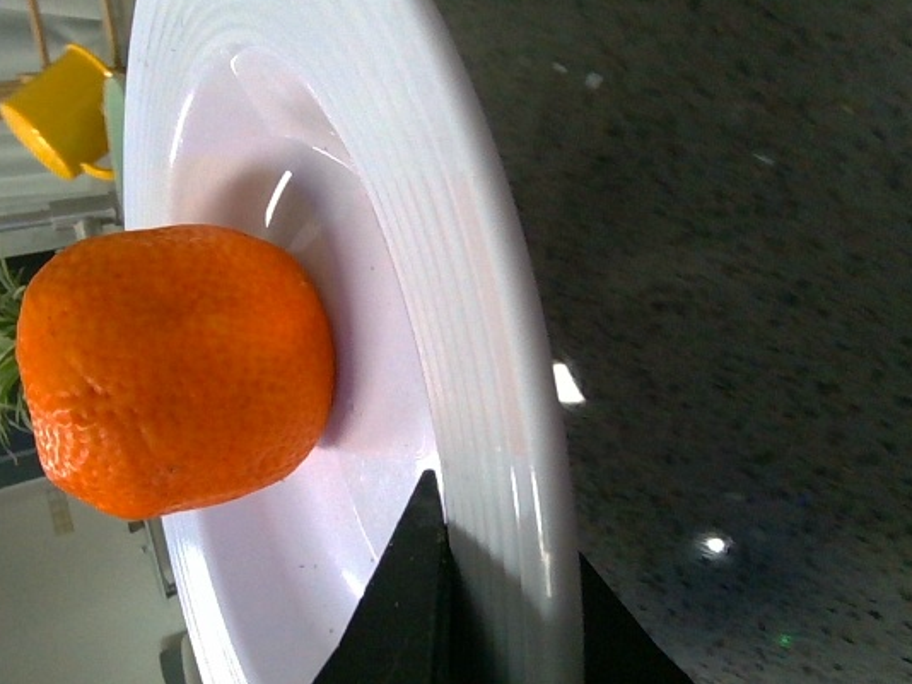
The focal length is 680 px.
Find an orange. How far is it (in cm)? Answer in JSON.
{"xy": [169, 366], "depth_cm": 14.1}
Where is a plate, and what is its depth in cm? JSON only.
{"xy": [361, 141], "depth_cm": 8.6}
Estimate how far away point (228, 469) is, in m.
0.151
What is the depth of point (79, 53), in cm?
46.6
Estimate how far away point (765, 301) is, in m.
0.129
